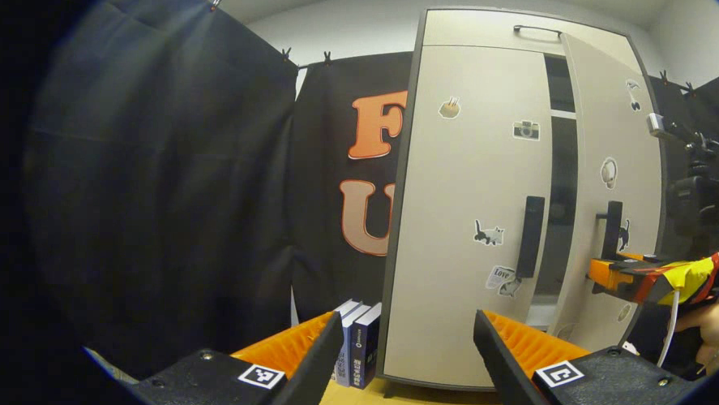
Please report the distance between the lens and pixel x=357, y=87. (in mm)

The depth is 1097 mm.

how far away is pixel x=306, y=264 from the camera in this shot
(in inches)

46.1 in or so.

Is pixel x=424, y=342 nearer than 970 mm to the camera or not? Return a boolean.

true

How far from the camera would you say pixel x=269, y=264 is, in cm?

109.2 cm, roughly.

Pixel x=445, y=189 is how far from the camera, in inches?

16.8 in, roughly.

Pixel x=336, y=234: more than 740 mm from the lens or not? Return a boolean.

true

